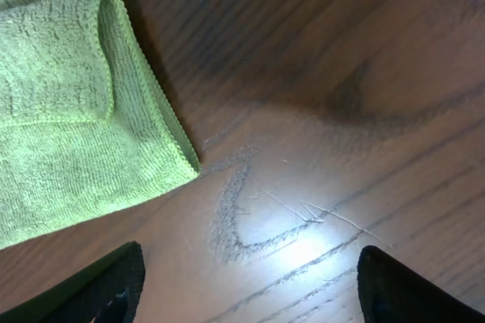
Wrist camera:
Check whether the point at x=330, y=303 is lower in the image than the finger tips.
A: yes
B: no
A
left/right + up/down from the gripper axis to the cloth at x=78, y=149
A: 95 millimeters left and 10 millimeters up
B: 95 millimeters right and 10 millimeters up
A
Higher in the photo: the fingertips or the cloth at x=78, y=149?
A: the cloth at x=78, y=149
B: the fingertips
A
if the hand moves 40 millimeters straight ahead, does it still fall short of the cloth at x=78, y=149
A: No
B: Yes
B
